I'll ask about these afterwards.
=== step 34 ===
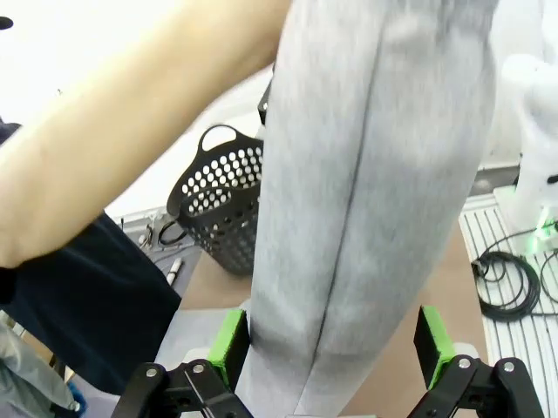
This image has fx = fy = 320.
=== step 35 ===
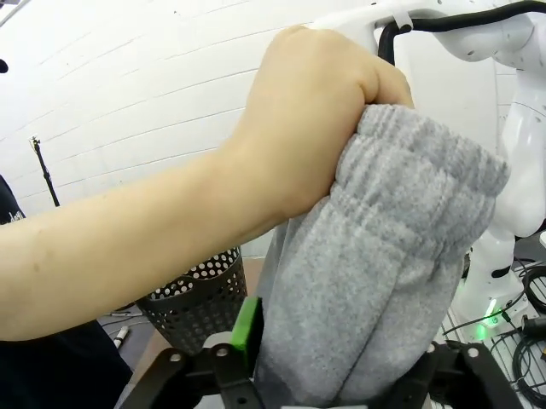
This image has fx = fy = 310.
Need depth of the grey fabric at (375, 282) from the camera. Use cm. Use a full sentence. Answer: Along the camera's viewing axis, the grey fabric at (375, 282) is 8.1 centimeters out.
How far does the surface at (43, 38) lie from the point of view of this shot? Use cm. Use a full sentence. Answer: Seen from the camera, the surface at (43, 38) lies at a depth of 149.0 centimeters.
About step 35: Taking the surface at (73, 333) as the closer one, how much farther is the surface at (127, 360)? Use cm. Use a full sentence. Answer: The depth gap between the surface at (73, 333) and the farther surface at (127, 360) is 117.4 centimeters.
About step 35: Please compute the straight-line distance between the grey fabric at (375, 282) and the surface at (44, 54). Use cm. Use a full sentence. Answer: As the crow flies, the grey fabric at (375, 282) to the surface at (44, 54) is 245.2 centimeters.
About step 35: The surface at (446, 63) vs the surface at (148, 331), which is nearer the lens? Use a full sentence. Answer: Checking the surface at (446, 63) against the surface at (148, 331), the one with less depth is the surface at (446, 63).
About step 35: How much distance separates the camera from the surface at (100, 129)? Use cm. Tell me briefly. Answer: The surface at (100, 129) sits 176.2 centimeters from the camera.
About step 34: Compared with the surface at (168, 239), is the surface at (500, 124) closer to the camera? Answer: Yes.
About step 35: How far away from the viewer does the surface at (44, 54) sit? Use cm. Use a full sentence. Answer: The surface at (44, 54) lies at roughly 154.6 centimeters from the camera.
